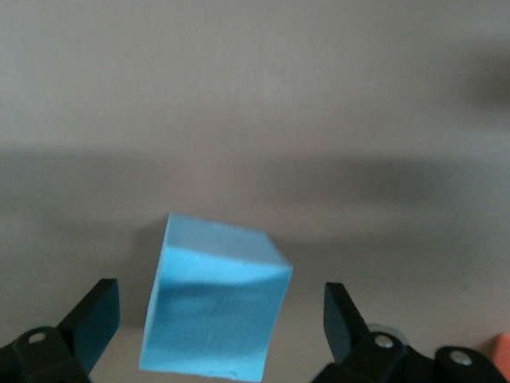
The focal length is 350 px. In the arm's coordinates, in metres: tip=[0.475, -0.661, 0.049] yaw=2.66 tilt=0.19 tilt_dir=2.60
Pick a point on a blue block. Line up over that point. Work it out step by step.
Blue block: at (214, 306)
Going straight down, the gripper lands at: (222, 302)
Offset right in the image ≈ -0.005 m
Offset up in the image ≈ 0.002 m
Image right, in the arm's axes = (cos(yaw), sin(yaw)) = (cos(2.66), sin(2.66)) = (-0.886, 0.463)
Image up, in the arm's axes = (-sin(yaw), cos(yaw)) = (-0.463, -0.886)
Move = offset right × image right + offset up × image up = -0.005 × (-0.886, 0.463) + 0.002 × (-0.463, -0.886) = (0.004, -0.004) m
Target = tip + move = (0.475, -0.661) + (0.004, -0.004) = (0.479, -0.665) m
Length of the move = √(0.004² + (-0.004)²) = 0.006 m
Lined up already (within 0.02 m)? 0.006 < 0.02, so yes
